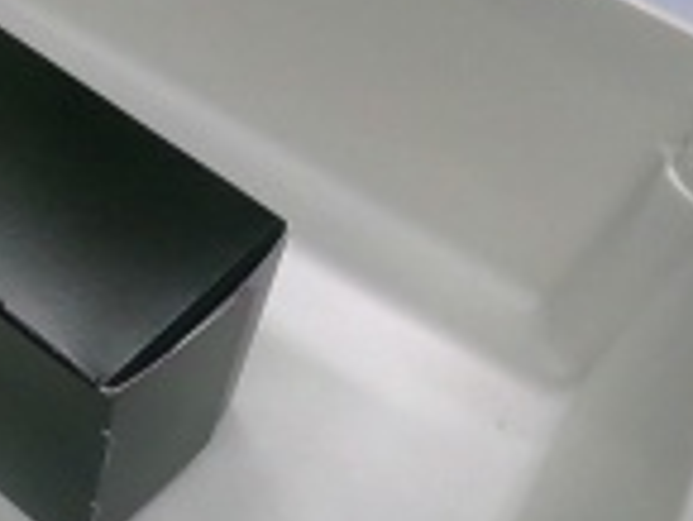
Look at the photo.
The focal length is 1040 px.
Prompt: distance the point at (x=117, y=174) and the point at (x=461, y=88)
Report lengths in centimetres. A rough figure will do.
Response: Estimated: 10 centimetres.

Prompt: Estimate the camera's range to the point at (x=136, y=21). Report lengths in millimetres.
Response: 271 millimetres from the camera.

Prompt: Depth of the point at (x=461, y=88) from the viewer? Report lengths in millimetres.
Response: 243 millimetres, roughly.

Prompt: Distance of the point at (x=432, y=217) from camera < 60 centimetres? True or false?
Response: true

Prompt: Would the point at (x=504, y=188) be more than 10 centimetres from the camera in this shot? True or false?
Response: true

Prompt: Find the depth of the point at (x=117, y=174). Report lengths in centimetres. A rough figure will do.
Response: Estimated at 17 centimetres.

